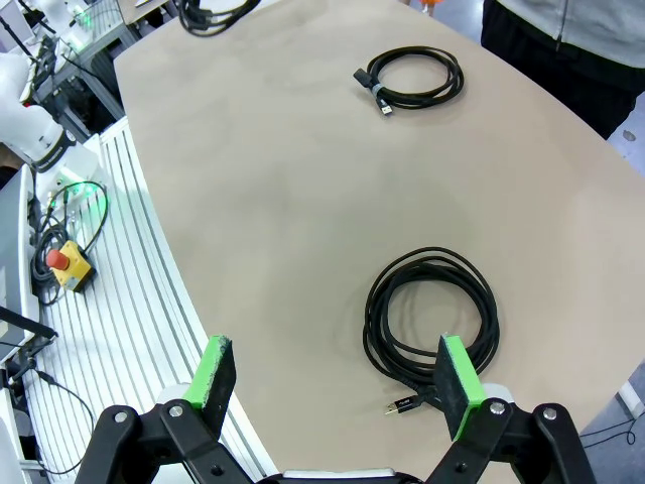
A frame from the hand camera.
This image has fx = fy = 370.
<question>Verify: pixel [425, 166] has smaller depth from the camera than pixel [379, 41].</question>
<answer>yes</answer>
<question>Verify: pixel [155, 38] has smaller depth from the camera than pixel [567, 176].</question>
<answer>no</answer>
<question>Verify: pixel [289, 225] has smaller depth from the camera than pixel [252, 403].</question>
<answer>no</answer>
<question>Kindly provide the distance between pixel [623, 306] and pixel [567, 176].</question>
<answer>Roughly 179 millimetres.</answer>
<question>What's the distance from my viewpoint to pixel [623, 306]?</question>
<answer>Pixel [623, 306] sits about 315 millimetres away.</answer>
<question>In three-dimensional space, how far apart are pixel [379, 41] and pixel [425, 166]?</question>
<answer>Approximately 296 millimetres.</answer>
